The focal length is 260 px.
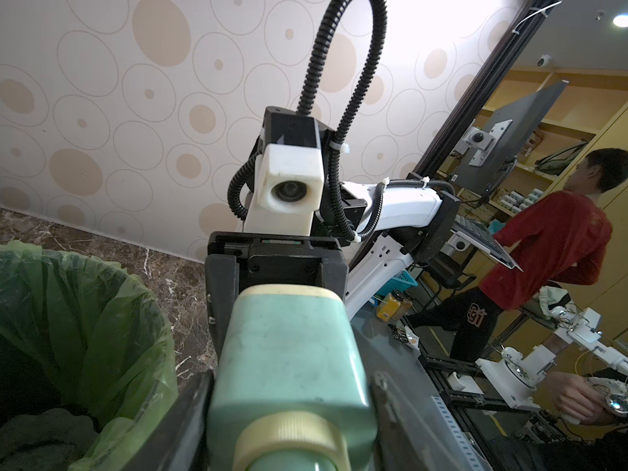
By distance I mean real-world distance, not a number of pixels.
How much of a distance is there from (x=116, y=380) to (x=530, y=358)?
3.784 ft

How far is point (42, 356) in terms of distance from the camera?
24.7 centimetres

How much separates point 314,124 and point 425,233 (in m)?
0.370

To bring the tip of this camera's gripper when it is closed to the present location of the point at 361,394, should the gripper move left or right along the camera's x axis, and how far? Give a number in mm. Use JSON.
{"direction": "right", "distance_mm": 24}

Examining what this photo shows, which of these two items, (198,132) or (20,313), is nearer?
(20,313)

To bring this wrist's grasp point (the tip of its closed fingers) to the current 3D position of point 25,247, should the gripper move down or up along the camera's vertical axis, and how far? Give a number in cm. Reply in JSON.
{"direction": "up", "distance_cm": 4.0}

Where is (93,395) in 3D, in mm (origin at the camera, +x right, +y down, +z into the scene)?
(-254, 172, 280)

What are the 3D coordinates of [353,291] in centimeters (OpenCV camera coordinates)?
(7.1, 9.9, 50.4)

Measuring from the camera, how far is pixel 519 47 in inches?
25.80

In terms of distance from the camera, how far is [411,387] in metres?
0.739

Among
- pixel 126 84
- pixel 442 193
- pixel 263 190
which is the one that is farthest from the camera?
pixel 126 84

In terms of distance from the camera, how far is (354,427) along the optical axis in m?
0.082

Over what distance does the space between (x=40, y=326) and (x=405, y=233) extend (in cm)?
49.3

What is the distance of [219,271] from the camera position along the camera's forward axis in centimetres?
16.0

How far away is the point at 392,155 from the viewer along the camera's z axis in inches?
29.33

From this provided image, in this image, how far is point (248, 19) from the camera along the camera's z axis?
0.511 meters

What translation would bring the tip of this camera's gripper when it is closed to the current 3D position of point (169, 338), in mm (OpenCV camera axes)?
(-116, 32, 121)

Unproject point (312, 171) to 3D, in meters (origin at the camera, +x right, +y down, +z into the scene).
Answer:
(-0.001, -0.032, 0.142)

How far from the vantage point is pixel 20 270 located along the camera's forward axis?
21.1cm

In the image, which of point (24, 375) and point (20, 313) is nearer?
point (20, 313)

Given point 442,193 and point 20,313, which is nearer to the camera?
point 20,313

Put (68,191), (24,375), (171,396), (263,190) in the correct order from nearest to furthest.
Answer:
1. (263,190)
2. (171,396)
3. (24,375)
4. (68,191)

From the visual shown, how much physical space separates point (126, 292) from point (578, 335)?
115.5 cm

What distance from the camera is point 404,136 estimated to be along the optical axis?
0.725 metres

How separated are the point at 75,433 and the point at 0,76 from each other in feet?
2.040

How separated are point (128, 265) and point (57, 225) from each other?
0.584ft

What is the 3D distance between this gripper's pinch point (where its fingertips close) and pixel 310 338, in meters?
0.016
